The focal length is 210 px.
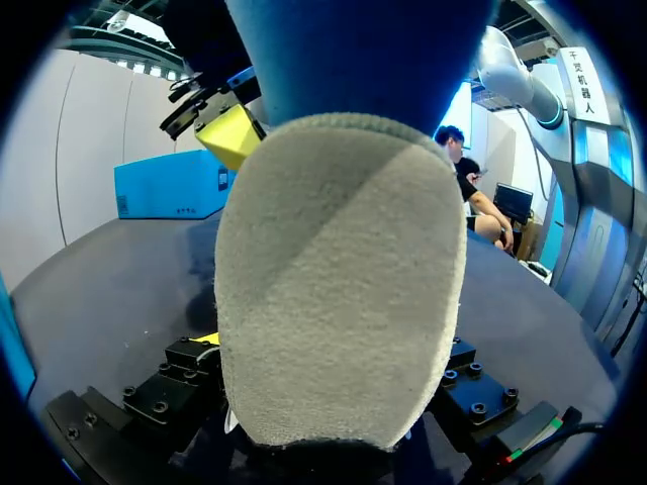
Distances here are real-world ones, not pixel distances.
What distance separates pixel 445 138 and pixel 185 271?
1580 millimetres

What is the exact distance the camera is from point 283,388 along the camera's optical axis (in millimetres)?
41

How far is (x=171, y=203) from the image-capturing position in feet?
1.194

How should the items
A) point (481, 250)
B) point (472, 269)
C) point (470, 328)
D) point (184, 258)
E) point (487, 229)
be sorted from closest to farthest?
1. point (470, 328)
2. point (184, 258)
3. point (472, 269)
4. point (481, 250)
5. point (487, 229)

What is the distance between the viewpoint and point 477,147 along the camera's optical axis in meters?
1.716

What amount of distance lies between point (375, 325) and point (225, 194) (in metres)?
0.523

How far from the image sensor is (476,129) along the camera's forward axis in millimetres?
1634

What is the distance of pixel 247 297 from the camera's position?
0.045 m

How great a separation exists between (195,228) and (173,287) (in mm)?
189

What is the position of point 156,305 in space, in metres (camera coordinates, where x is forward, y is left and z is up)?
(0.146, 0.150, -0.053)

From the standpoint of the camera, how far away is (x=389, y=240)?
0.040 m

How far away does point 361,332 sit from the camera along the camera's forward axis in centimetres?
4.0

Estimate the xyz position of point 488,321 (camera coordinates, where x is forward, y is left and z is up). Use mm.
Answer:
(154, -165, -73)

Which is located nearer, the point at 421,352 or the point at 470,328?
the point at 421,352

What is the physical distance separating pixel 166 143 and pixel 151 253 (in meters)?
2.389

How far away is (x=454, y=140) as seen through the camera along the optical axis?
3.674 ft

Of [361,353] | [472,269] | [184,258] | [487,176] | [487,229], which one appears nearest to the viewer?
[361,353]

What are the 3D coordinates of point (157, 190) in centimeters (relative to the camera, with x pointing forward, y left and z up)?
(35.0, 35.5, 12.3)

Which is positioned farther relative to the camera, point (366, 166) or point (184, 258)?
point (184, 258)

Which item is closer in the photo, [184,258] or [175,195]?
[184,258]

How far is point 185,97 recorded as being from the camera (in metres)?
1.644

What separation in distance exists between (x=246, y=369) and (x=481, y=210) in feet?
4.253

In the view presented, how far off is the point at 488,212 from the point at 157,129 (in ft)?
9.717
